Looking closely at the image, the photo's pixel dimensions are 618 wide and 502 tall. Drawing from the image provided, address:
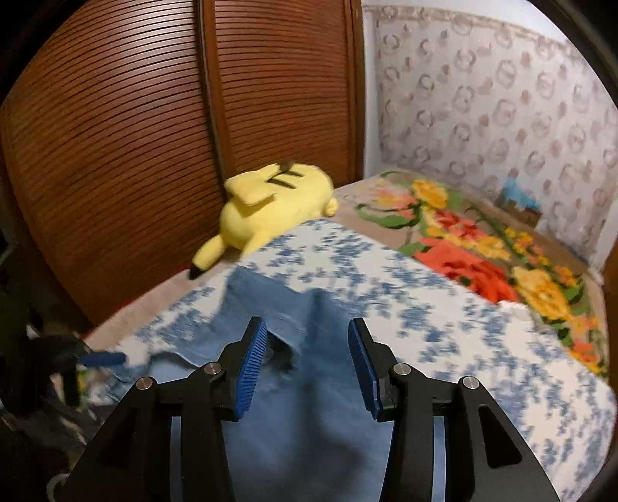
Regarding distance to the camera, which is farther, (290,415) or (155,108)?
(155,108)

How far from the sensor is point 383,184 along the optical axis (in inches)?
41.82

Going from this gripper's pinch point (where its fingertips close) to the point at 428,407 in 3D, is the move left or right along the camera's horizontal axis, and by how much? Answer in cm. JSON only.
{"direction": "right", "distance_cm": 3.6}

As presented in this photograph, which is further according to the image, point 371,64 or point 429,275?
point 371,64

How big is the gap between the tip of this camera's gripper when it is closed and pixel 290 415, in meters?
0.075

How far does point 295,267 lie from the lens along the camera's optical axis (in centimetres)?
31.6

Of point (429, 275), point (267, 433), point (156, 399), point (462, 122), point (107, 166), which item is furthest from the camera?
point (462, 122)

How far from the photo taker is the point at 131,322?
526 mm

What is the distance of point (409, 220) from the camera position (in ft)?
2.754

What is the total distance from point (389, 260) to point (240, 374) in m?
0.273

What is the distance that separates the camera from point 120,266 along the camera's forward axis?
62.0 cm

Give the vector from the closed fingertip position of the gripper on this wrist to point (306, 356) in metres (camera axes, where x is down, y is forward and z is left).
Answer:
(0.034, 0.048, 0.002)

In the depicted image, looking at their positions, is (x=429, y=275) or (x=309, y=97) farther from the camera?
(x=309, y=97)

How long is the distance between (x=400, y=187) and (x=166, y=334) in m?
1.083

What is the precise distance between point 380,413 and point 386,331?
0.179m

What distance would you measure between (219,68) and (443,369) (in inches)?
33.40

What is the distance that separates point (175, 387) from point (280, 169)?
0.728m

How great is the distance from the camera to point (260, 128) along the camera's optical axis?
2.381 feet

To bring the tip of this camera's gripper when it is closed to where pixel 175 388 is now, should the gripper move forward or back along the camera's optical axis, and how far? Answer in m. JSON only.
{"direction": "back", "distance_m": 0.061}

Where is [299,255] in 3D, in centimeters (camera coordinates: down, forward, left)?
(-1.2, 33.5, 1.1)

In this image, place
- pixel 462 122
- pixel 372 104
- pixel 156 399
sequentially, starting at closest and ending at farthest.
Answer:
pixel 156 399, pixel 462 122, pixel 372 104

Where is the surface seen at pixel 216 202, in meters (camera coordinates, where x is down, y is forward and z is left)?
(-0.214, 0.794, 0.314)

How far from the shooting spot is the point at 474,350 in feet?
0.653

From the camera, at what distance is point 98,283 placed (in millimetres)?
575

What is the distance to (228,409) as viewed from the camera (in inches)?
2.48

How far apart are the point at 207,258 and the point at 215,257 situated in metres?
0.023

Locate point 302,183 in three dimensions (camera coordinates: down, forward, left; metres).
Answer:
(-0.238, 0.699, 0.013)
